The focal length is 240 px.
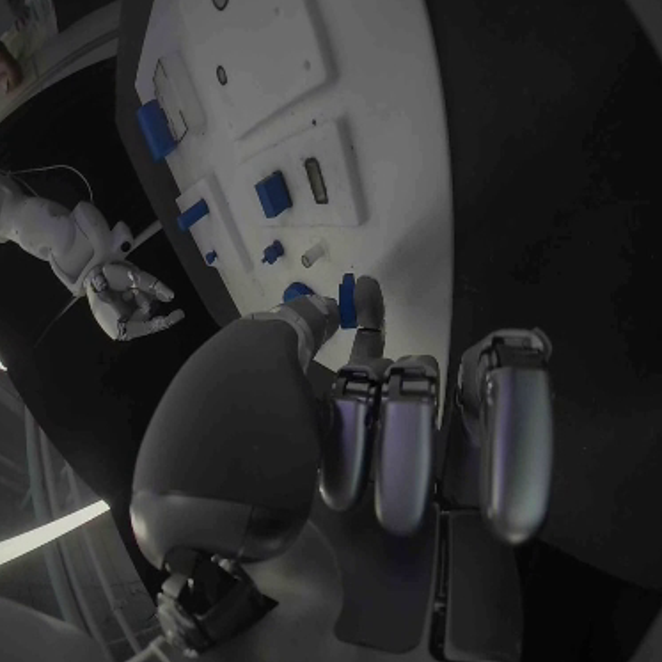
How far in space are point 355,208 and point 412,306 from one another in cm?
6.5

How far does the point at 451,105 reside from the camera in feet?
0.274

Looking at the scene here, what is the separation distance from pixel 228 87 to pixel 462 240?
0.178 metres

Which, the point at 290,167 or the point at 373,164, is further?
the point at 290,167

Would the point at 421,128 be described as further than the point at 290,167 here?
No

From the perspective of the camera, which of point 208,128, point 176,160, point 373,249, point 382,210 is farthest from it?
point 176,160

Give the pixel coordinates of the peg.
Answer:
[350,300]

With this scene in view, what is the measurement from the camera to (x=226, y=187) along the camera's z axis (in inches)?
9.16

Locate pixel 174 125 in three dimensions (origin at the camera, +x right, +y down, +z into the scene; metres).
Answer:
(-0.159, -0.174, 0.186)

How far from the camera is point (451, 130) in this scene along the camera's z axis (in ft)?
0.296

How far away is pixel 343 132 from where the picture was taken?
114 millimetres

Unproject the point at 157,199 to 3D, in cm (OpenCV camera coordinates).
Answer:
(-43.6, -27.1, 48.6)

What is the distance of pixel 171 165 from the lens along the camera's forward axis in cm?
29.7

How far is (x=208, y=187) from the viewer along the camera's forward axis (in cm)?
23.4

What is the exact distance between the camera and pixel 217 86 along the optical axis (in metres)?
0.138

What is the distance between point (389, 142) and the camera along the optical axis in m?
0.107

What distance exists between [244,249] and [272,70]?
7.74 inches

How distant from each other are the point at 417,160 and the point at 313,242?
0.356 feet
